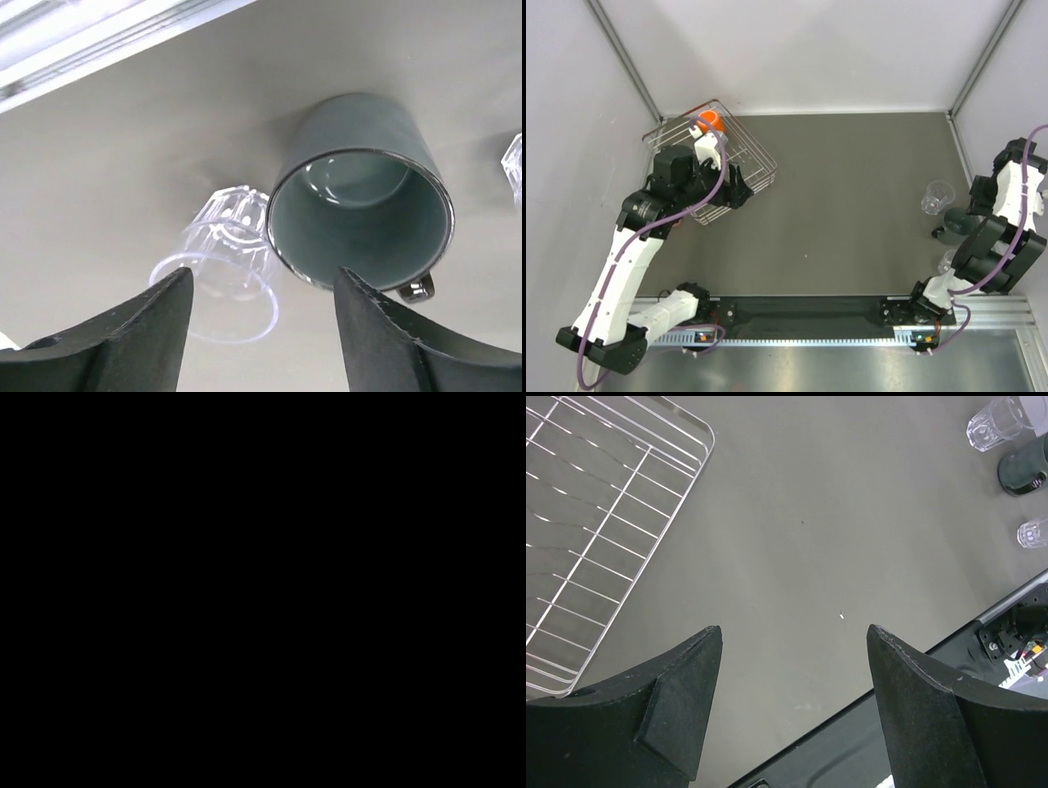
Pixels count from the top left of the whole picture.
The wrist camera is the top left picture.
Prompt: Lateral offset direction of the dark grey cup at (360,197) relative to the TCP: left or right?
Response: right

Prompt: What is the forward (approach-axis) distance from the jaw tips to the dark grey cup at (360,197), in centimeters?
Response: about 9.5 centimeters

